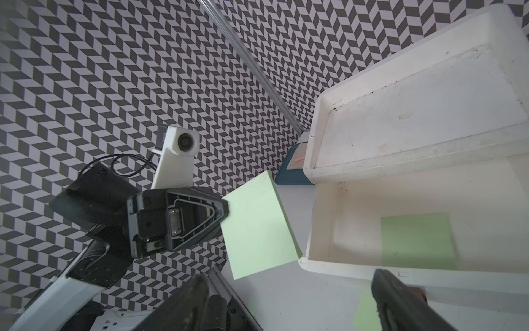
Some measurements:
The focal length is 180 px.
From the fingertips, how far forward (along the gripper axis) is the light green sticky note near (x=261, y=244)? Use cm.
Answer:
6.2 centimetres forward.
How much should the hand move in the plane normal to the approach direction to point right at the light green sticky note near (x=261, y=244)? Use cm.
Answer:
The gripper should go 1.5 centimetres left and 4.4 centimetres down.
